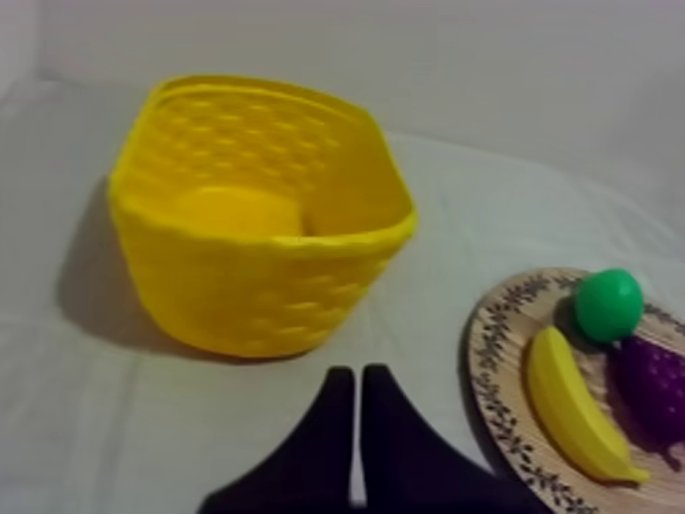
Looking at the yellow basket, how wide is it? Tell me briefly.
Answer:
The width of the yellow basket is 0.176 meters.
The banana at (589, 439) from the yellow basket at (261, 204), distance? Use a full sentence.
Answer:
The distance of the banana at (589, 439) from the yellow basket at (261, 204) is about 0.348 meters.
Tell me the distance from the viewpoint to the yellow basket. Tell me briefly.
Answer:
The depth of the yellow basket is 0.492 meters.
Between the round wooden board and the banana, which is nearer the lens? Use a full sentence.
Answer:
Between the banana and the round wooden board, the one closer to the camera is the banana.
